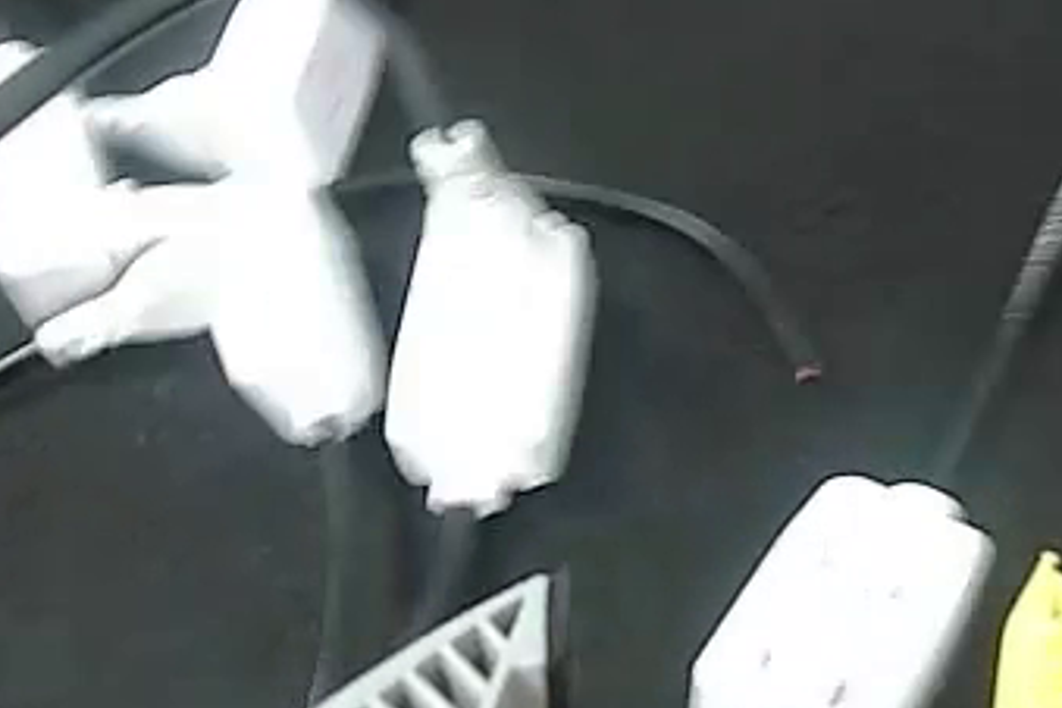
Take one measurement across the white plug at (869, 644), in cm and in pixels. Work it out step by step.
Physical span ≈ 3.2 cm
Edge pixels: (750, 579), (937, 681)
Apparent span = √((937 − 750)² + (681 − 579)²) = 213 px
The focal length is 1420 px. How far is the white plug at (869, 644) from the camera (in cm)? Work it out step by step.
Depth = focal length × physical span / apparent span = 1420 × 3.2 / 213 = 21.3 cm
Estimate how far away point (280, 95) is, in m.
0.28
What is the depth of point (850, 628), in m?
0.22
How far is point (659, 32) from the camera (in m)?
0.32
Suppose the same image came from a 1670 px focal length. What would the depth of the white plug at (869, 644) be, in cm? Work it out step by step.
Depth = focal length × physical span / apparent span = 1670 × 3.2 / 213 = 25.1 cm
